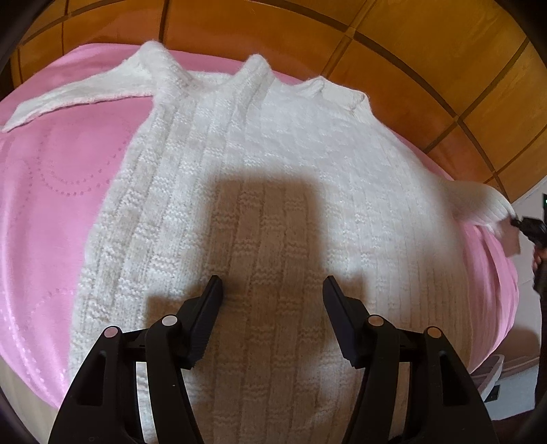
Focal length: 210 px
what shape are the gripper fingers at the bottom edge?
Long, tapering to narrow tips
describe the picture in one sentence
A pale, long-sleeved garment is spread out on a pink surface, with black gripper fingers in the foreground and another dark gripper at the right edge by one sleeve.
Estimate the camera's range to the point at (334, 189). Use centimetres.
roughly 20.5cm
Would the point at (248, 245) be more than 30cm from the camera in this shot? True or false?
false
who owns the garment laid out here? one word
Unknown
What's the camera depth reading for the white knitted sweater near (274, 164) in centimetres?
roughly 19.5cm
